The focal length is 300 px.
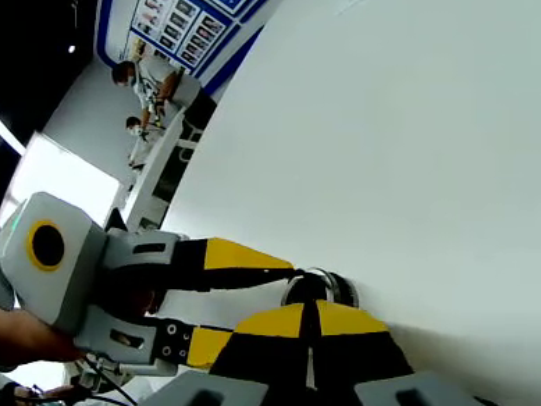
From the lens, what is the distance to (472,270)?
98 mm

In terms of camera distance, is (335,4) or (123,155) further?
(123,155)

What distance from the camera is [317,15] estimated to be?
43.0 centimetres

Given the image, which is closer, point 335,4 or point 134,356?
point 134,356

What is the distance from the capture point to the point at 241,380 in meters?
0.07

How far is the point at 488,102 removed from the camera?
4.57 inches

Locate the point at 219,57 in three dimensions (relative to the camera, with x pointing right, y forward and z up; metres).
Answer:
(-0.630, 3.034, 1.625)

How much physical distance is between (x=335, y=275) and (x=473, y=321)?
0.238ft

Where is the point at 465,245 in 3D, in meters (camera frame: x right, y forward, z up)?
(0.082, 0.105, -0.021)

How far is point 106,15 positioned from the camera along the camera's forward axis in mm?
2784

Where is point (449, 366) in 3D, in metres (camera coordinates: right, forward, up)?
(0.067, 0.088, -0.068)

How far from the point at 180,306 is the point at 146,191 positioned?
1.84 metres

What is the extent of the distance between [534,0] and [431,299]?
19.5 centimetres

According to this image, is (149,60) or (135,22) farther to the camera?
(135,22)

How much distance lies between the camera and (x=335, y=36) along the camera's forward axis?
1.053ft

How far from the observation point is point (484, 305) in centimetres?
8.8

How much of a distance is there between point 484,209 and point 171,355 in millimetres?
163

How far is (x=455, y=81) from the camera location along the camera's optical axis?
0.461 feet

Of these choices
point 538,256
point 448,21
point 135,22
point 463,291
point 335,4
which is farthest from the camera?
point 135,22

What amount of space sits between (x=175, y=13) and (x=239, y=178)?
10.110ft

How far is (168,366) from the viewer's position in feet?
0.43

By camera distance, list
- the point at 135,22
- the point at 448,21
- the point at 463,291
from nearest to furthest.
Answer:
the point at 463,291 < the point at 448,21 < the point at 135,22

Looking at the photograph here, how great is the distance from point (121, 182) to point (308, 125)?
4473 millimetres
